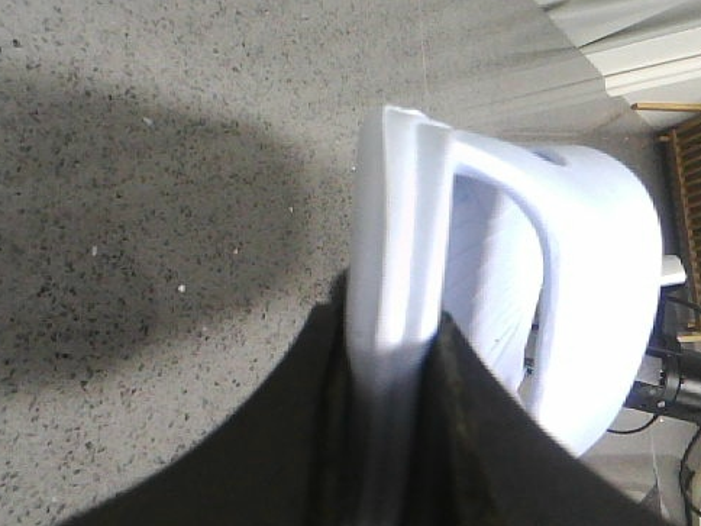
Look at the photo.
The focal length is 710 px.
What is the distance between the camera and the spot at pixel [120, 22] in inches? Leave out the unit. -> 11.9
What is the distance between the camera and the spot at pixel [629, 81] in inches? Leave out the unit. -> 47.1
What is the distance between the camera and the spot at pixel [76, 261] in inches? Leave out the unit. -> 10.7
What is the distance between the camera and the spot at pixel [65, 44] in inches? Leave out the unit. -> 10.9
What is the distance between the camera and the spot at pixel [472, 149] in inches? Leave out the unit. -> 5.0
